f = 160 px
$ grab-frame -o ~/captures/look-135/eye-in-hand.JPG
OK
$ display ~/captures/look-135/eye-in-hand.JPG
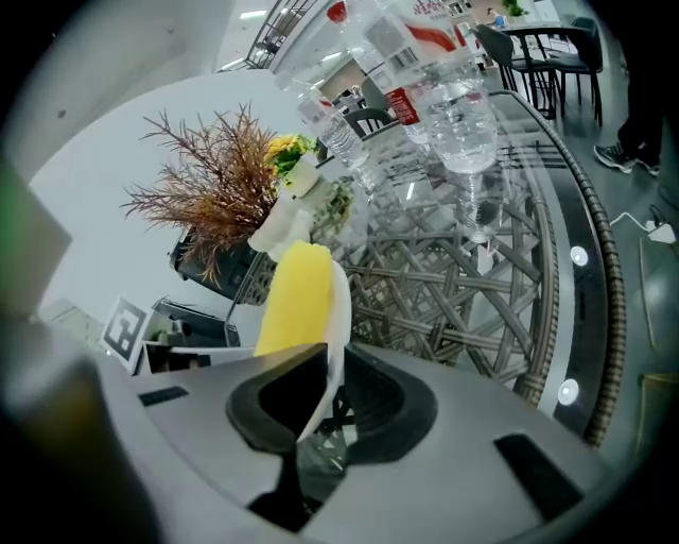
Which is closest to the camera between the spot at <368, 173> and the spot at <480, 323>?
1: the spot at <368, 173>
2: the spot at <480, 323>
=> 2
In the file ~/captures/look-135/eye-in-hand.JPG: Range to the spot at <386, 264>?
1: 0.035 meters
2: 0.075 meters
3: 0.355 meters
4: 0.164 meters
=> 4
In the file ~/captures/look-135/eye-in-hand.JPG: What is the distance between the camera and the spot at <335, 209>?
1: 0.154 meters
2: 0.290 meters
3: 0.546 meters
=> 2
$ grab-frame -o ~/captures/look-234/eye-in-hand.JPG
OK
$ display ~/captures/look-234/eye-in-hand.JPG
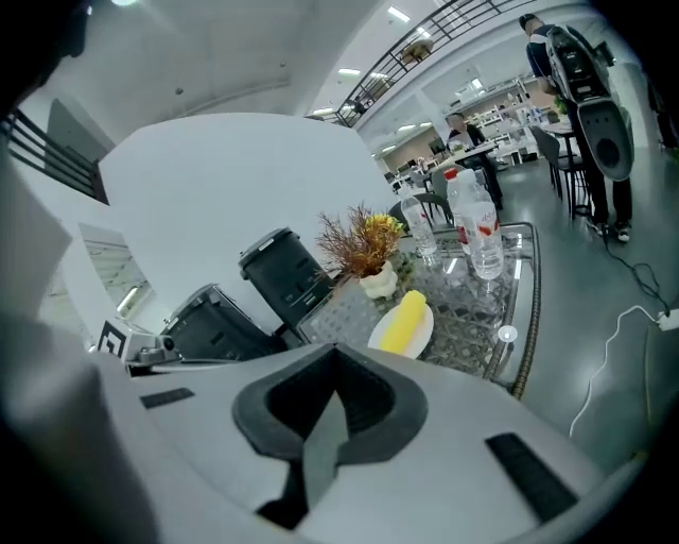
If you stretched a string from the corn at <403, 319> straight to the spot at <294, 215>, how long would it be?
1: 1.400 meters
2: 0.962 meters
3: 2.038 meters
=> 3
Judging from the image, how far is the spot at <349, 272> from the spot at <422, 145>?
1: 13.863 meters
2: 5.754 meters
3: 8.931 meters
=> 2
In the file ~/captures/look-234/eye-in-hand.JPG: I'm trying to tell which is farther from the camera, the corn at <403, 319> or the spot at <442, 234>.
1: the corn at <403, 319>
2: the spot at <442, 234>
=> 2
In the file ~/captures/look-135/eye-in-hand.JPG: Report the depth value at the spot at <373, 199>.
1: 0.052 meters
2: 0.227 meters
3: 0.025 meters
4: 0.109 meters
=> 2
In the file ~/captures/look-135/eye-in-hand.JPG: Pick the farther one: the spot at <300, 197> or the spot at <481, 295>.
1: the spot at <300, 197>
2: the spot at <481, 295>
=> 1
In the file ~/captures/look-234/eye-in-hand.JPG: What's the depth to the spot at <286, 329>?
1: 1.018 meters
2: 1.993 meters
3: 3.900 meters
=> 2
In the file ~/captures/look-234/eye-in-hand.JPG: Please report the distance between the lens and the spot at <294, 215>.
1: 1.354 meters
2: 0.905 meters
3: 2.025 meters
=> 3
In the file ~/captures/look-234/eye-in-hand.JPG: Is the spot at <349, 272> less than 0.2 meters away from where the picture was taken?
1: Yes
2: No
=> 2
